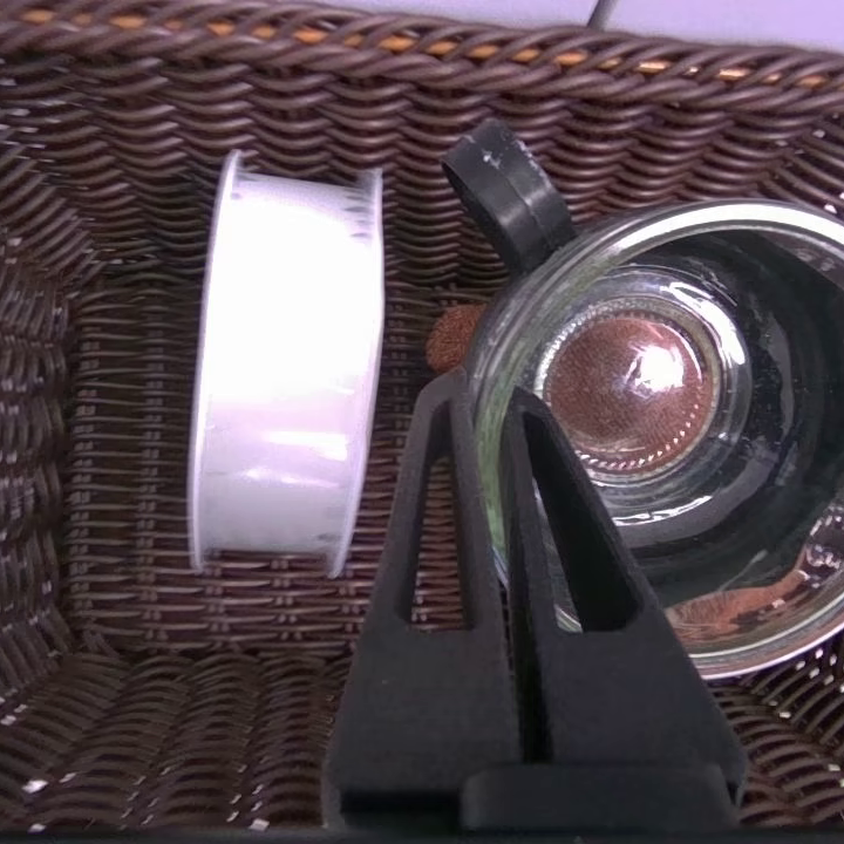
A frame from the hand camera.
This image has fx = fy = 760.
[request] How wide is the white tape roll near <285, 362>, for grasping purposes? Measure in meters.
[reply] 0.039 m
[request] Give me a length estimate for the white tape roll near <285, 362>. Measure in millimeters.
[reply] 88 mm
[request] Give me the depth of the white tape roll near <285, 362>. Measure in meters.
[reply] 0.162 m
